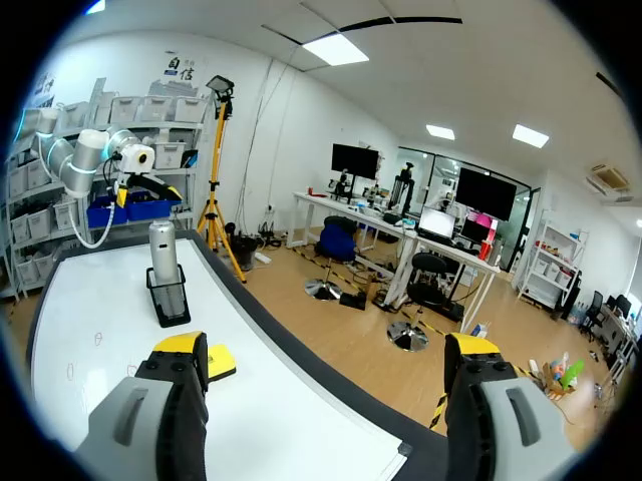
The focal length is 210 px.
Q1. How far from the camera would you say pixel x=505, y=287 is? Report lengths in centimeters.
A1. 300cm.

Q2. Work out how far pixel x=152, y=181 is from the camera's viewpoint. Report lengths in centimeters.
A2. 36cm.

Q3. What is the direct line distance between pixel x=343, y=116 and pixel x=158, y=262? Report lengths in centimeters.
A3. 404cm.

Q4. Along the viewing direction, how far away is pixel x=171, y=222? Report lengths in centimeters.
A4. 29cm.

